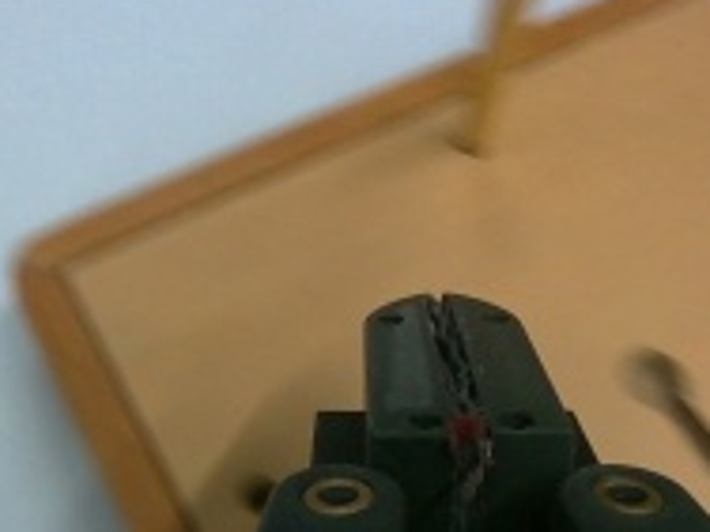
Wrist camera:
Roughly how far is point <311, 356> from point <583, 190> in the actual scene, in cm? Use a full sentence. From point <311, 356> to point <583, 190> it is 6.2 cm.
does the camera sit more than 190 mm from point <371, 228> no
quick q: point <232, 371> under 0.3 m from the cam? yes
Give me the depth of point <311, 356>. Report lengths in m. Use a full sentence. Point <311, 356> sits 0.138 m from the camera.
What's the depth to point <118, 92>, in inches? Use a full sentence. Looking through the camera, point <118, 92> is about 7.6 in away.
